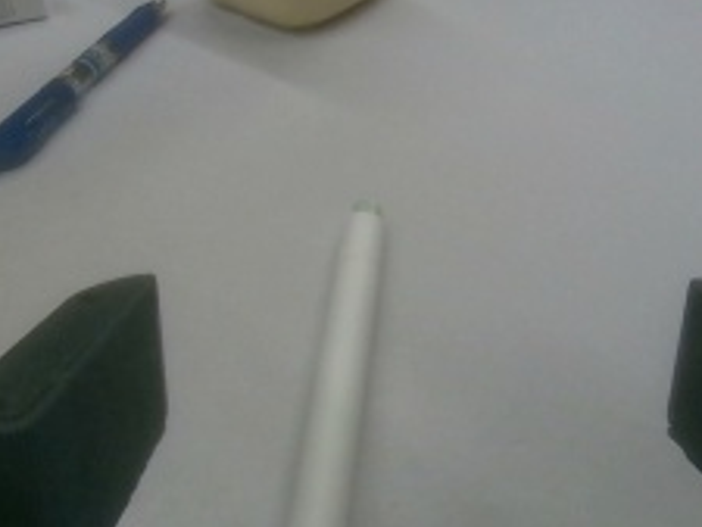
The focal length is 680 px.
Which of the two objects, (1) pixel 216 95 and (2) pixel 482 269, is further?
(1) pixel 216 95

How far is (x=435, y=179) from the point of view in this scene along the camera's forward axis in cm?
24.4

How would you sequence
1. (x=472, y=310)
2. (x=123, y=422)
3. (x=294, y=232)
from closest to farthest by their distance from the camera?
1. (x=123, y=422)
2. (x=472, y=310)
3. (x=294, y=232)

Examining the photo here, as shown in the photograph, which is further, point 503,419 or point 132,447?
point 503,419

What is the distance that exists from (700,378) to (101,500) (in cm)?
7.7

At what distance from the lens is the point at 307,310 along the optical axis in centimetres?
19.9

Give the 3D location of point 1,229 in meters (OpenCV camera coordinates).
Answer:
(-0.117, -0.011, 0.227)

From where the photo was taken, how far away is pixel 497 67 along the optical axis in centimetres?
30.1

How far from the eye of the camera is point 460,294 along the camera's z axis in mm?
203

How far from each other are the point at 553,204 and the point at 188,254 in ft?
0.405

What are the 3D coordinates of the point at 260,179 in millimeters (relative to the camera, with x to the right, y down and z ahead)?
(-32, -30, 245)

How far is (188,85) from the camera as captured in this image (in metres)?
0.291

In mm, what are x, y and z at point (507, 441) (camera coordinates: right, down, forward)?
(38, 44, 167)

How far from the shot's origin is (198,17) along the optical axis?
33.9 cm

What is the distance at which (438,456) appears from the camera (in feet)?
0.538

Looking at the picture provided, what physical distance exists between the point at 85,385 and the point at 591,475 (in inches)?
4.98

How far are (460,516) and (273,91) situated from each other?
0.195 meters

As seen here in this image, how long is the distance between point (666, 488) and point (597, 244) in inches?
3.32

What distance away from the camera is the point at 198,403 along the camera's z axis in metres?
0.176

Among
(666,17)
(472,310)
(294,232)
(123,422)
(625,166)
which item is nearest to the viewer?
(123,422)

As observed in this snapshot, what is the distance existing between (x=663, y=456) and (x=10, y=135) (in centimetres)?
23.7

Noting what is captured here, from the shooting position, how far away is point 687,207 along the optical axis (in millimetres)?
231

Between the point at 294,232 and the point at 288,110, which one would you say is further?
the point at 288,110
